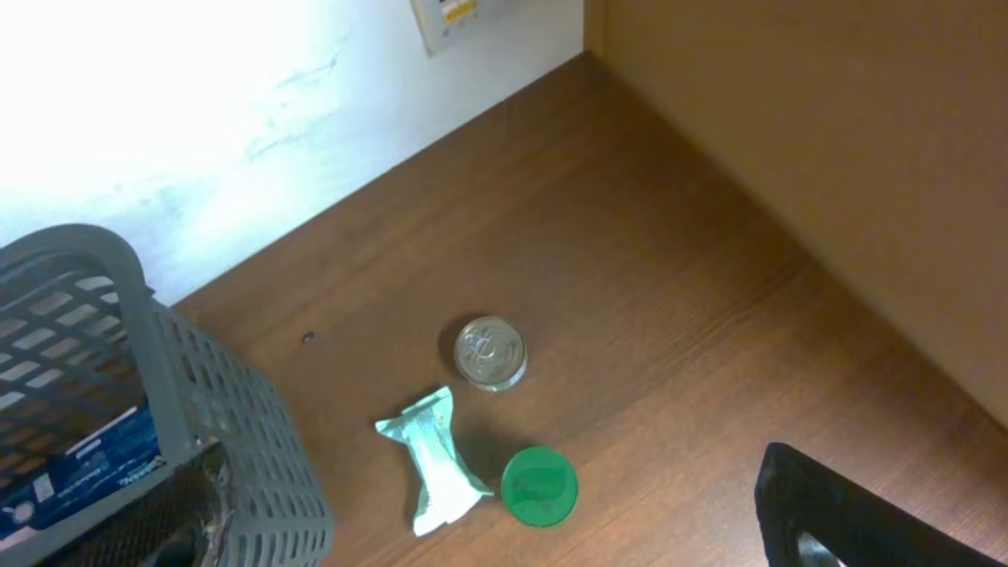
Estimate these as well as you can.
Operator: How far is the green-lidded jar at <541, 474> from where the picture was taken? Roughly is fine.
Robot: 44 centimeters
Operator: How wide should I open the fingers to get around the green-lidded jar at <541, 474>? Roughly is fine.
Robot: 7 centimeters
